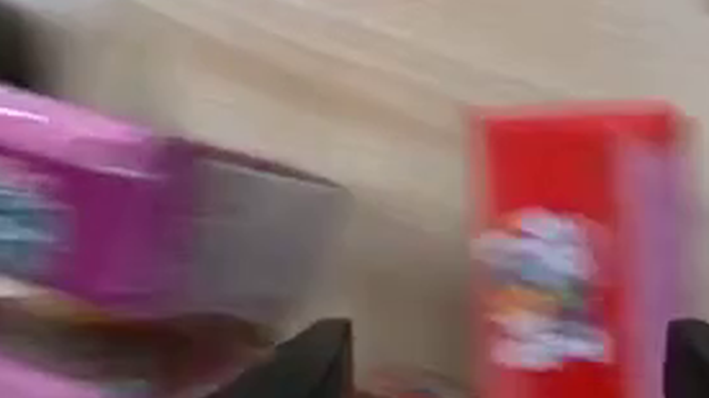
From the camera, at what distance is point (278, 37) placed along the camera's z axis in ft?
0.98

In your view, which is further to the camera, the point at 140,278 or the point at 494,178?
the point at 140,278

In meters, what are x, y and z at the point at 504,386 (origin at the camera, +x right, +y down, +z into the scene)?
(0.028, 0.035, 0.154)

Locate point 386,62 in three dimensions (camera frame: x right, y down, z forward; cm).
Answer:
(1.2, -4.7, 29.0)

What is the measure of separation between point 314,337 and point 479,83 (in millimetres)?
198

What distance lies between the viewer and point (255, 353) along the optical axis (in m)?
0.27

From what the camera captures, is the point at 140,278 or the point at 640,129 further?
the point at 140,278

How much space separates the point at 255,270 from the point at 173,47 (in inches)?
4.16

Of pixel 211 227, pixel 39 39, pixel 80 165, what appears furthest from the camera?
pixel 39 39

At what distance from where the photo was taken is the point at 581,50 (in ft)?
0.90

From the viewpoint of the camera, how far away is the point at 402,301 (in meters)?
0.28

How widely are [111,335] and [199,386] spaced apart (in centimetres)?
2.5

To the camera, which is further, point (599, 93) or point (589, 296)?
point (599, 93)

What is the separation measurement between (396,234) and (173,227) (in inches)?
4.40

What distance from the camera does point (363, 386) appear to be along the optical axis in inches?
11.18

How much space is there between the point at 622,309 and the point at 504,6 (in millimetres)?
159

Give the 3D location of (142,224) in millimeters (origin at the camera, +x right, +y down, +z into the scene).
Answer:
(-43, 5, 177)

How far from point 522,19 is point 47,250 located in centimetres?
17.4

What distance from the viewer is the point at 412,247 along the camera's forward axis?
0.930 ft

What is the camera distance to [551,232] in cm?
15.3

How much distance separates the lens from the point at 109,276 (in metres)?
0.18

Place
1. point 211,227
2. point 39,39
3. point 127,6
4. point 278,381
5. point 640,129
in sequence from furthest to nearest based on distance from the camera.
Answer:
1. point 39,39
2. point 127,6
3. point 211,227
4. point 640,129
5. point 278,381

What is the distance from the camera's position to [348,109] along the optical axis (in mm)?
292
